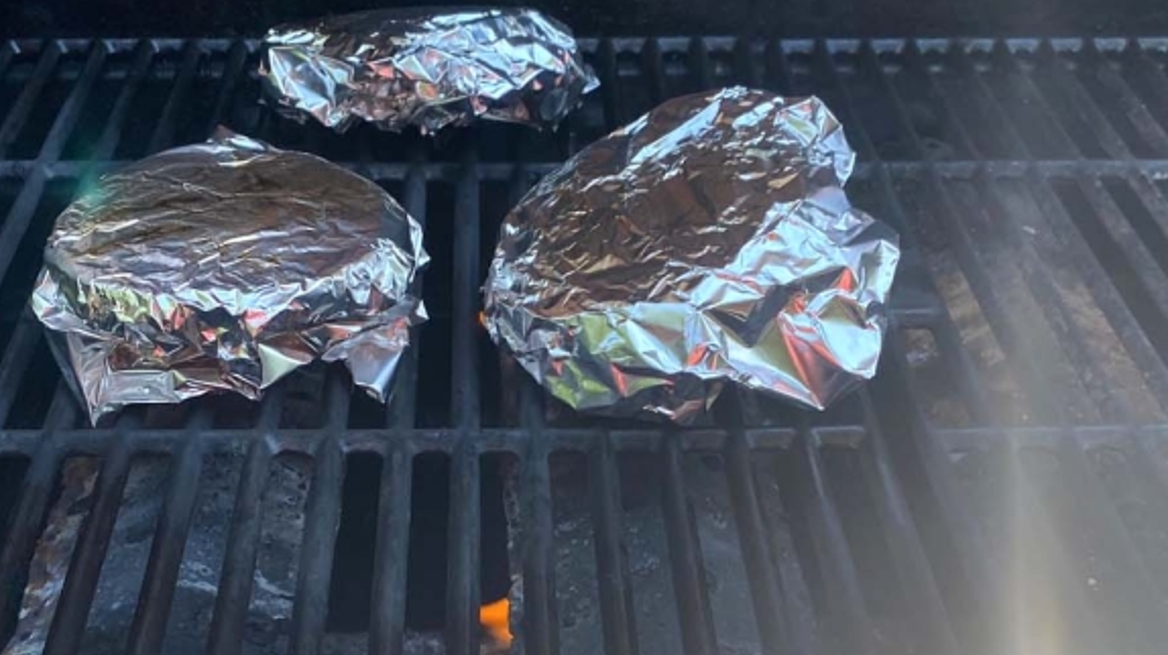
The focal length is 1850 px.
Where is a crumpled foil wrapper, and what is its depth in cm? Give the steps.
Pixel: (698, 263)
Edge pixels: (485, 306), (884, 226)
Span in pixels = sqrt((884 - 485)^2 + (306 - 226)^2) = 407 px
True span: about 14.4 cm
Distance = focal length * true span / span in pixels = 1850 * 14.4 / 407 = 65.5 cm
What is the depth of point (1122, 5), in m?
0.842
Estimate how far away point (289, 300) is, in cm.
63.1
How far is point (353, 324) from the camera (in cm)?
64.4
